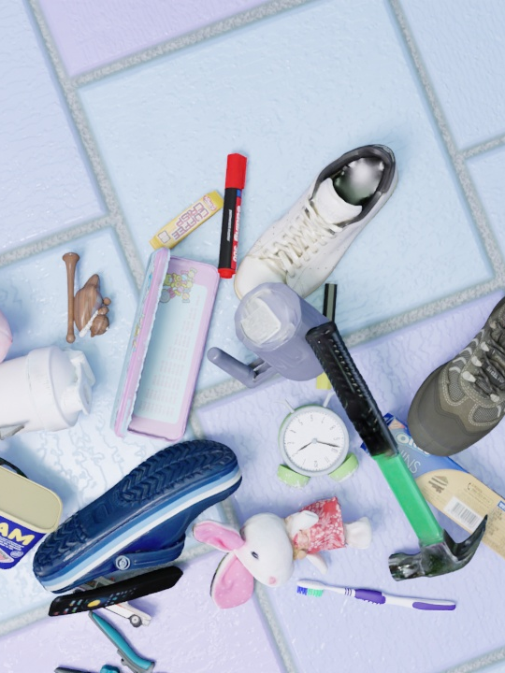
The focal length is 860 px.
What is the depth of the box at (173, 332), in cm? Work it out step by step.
Endpoints: (185, 258), (146, 436)
Real size ≈ 20.3 cm
Apparent size = √((185 − 146)² + (436 − 258)²) = 182 px
Depth = focal length × real size / apparent size = 860 × 20.3 / 182 = 95.9 cm
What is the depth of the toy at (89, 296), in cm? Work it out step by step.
Endpoints: (69, 252), (72, 344)
Real size ≈ 10.4 cm
Apparent size = √((72 − 69)² + (344 − 252)²) = 92 px
Depth = focal length × real size / apparent size = 860 × 10.4 / 92 = 97.2 cm
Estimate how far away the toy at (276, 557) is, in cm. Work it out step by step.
Endpoints: (212, 579), (371, 531)
Real size ≈ 18.6 cm
Apparent size = √((371 − 212)² + (579 − 531)²) = 166 px
Depth = focal length × real size / apparent size = 860 × 18.6 / 166 = 96.4 cm
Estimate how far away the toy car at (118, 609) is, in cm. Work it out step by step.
Endpoints: (85, 584), (149, 624)
Real size ≈ 8.6 cm
Apparent size = √((149 − 85)² + (624 − 584)²) = 75 px
Depth = focal length × real size / apparent size = 860 × 8.6 / 75 = 98.6 cm
